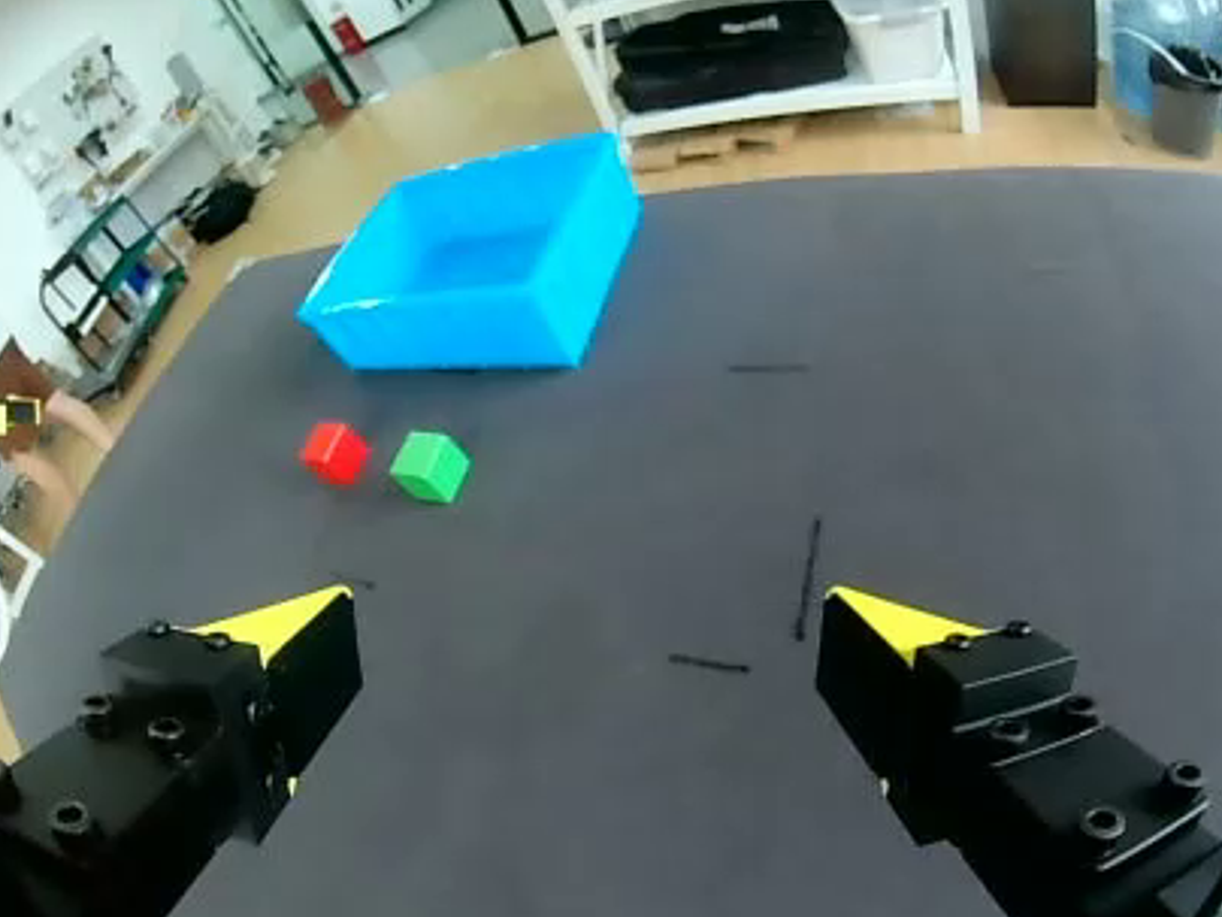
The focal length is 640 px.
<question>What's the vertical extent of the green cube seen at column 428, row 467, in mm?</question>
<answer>Its top is 27 millimetres up.</answer>
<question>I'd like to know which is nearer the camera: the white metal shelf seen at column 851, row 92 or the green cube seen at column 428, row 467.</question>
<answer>The green cube, I think.</answer>
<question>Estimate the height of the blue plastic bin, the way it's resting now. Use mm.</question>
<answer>I'd say 73 millimetres.</answer>
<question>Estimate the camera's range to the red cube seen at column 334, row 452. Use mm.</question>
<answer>It's 404 millimetres away.</answer>
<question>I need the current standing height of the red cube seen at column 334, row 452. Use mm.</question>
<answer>It's 27 millimetres tall.</answer>
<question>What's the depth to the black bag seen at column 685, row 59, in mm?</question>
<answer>Roughly 1789 millimetres.</answer>
